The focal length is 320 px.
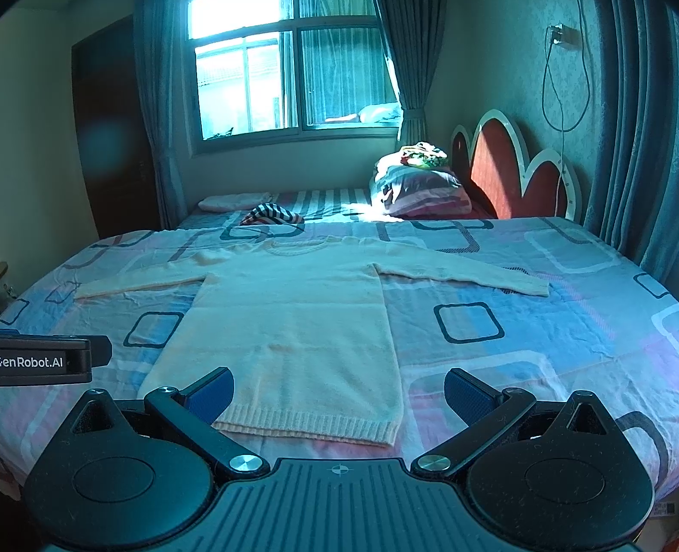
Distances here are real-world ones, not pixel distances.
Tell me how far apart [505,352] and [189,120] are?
8.537 feet

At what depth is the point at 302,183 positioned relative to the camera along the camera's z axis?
2.355m

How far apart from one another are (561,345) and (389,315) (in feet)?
1.003

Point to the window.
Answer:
(292, 77)

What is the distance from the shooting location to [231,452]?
0.059 metres

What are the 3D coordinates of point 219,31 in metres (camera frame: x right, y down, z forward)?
(-0.929, -1.926, 1.832)

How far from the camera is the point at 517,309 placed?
521 mm

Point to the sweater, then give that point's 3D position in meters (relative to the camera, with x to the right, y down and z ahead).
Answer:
(292, 323), at (-0.077, 0.077, 0.521)

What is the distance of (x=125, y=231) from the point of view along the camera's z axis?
2439 mm

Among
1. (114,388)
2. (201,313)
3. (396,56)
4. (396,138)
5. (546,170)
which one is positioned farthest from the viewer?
(396,138)

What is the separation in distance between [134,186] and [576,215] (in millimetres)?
2988

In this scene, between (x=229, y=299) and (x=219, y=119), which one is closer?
(x=229, y=299)

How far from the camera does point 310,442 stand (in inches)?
12.80

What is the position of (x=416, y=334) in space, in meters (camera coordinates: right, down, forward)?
(0.121, 0.091, 0.490)

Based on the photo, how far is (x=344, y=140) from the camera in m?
2.228

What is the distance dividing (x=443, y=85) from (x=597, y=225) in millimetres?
1700

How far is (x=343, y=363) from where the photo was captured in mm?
436

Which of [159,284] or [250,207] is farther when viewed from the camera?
[250,207]

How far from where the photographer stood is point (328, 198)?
7.042ft
